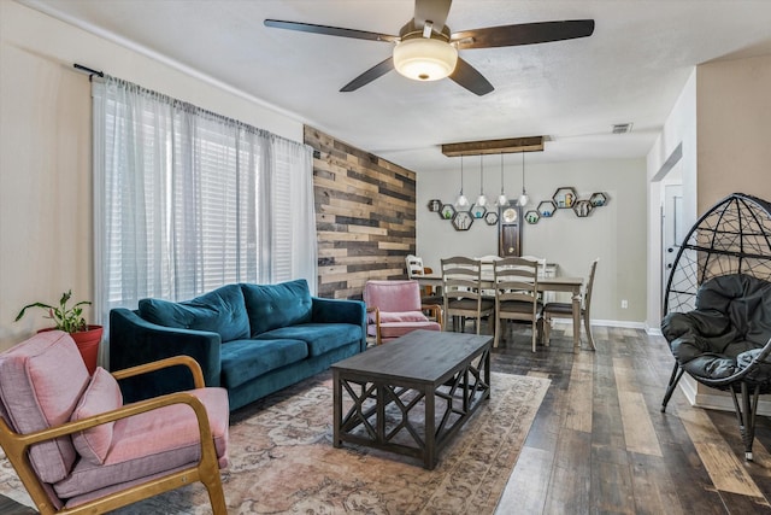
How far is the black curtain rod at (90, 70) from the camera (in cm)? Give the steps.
Opposite edges: (73, 65), (104, 76)
Physical size ≈ 21.4 cm
Size in pixels = √((104 − 73)² + (76 − 65)²) = 33 px
Focal length ≈ 440 px
Depth = focal length × physical size / size in pixels = 440 × 21.4 / 33 = 285.3 cm
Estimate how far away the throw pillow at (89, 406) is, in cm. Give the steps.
Opposite edges: (107, 371), (84, 458)
Physical size ≈ 32.2 cm
Size in pixels = √((107 − 84)² + (458 − 371)²) = 90 px
Depth = focal length × physical size / size in pixels = 440 × 32.2 / 90 = 157.4 cm
